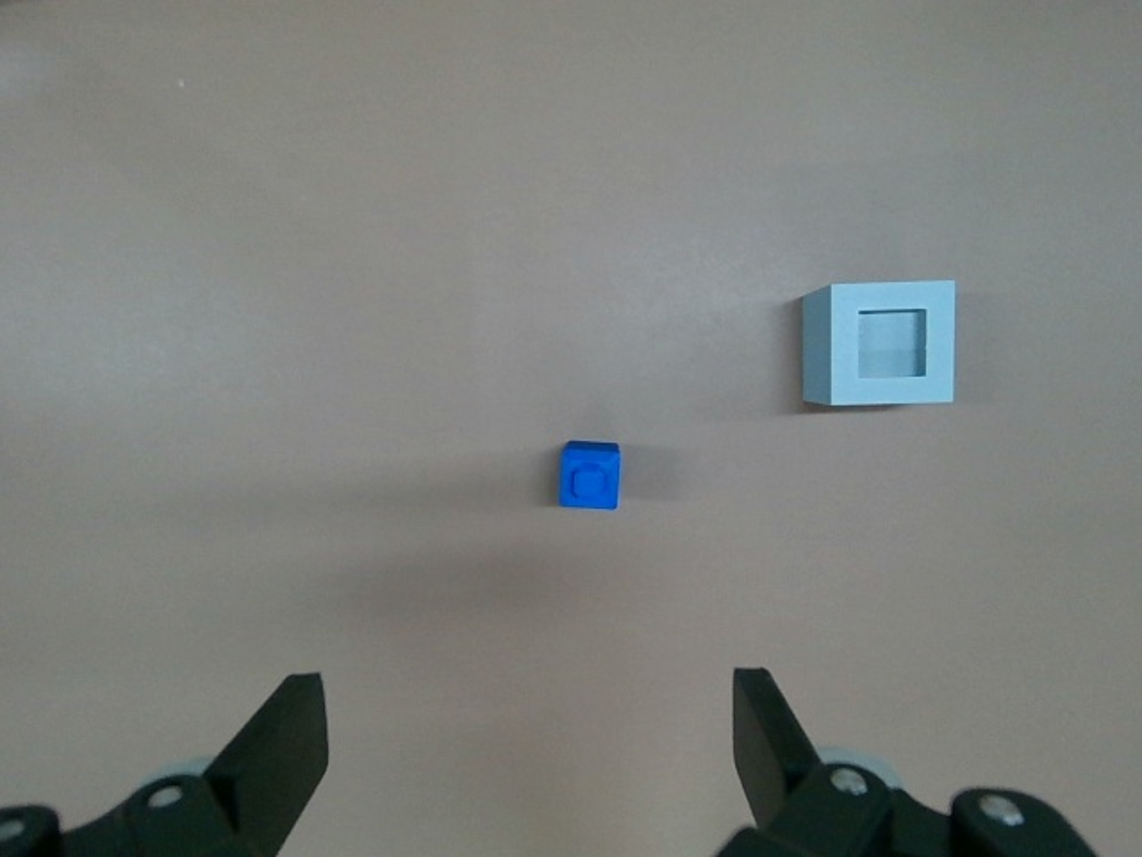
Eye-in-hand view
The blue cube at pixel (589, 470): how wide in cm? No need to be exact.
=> 5 cm
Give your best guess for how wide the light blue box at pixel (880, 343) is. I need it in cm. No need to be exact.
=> 11 cm
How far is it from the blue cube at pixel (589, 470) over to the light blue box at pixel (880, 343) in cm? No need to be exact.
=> 24 cm
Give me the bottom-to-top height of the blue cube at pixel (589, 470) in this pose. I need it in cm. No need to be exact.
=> 8 cm
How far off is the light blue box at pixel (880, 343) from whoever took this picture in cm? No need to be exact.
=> 52 cm
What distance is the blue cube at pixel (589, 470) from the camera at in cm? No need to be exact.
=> 53 cm
